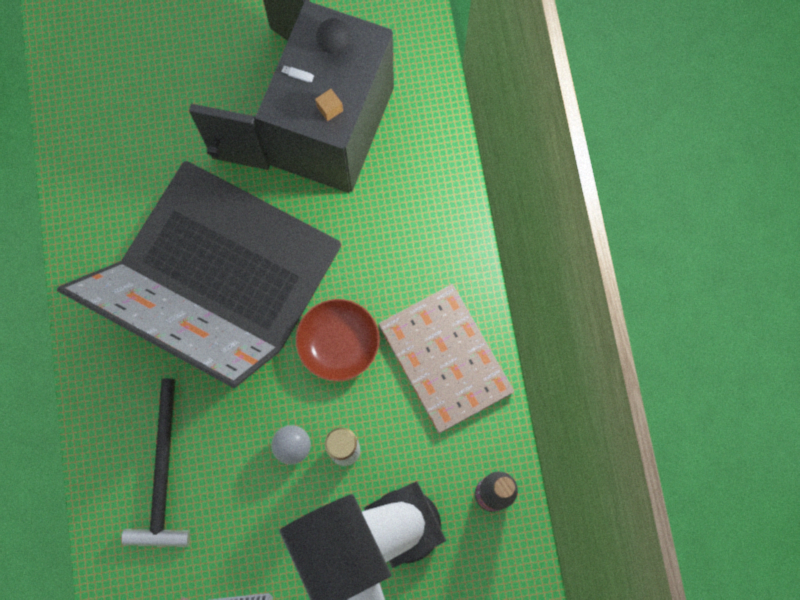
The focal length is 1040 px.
### Along the viewing direction, how far away is the bowl?
186 centimeters.

### How far should the jaws open to grab the can?
5 centimeters.

### Check whether the bowl measures more than 30 centimeters from side to side. Answer yes or no.
No.

### From this photo, how wide is the book?
15 centimeters.

